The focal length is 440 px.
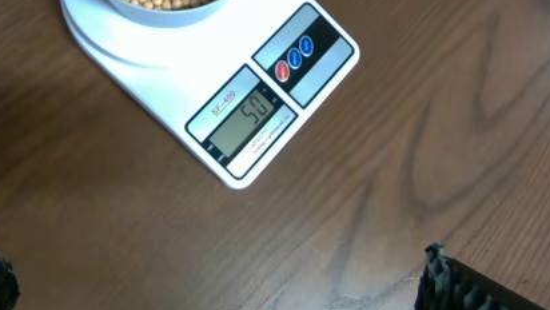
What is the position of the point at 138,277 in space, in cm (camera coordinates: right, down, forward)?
(-9.4, 8.4, 29.3)

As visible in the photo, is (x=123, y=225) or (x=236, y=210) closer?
(x=123, y=225)

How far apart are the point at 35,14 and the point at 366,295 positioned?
1.071ft

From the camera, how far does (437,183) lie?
362mm

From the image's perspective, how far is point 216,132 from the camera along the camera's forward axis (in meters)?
0.30

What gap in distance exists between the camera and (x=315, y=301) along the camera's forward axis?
32.1 cm

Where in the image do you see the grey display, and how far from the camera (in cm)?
(248,110), 31.5 cm

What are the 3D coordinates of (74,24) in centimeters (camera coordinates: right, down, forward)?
(-14.0, -9.0, 28.1)

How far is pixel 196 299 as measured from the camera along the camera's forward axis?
301mm

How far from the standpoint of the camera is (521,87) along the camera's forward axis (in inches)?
15.72

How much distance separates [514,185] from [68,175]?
349 millimetres

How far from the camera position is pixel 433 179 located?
14.24 inches

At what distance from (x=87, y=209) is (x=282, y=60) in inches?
7.01

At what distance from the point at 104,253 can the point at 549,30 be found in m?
0.43

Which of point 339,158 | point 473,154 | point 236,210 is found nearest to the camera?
point 236,210

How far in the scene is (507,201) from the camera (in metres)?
0.37

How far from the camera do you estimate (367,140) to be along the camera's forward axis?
354 mm
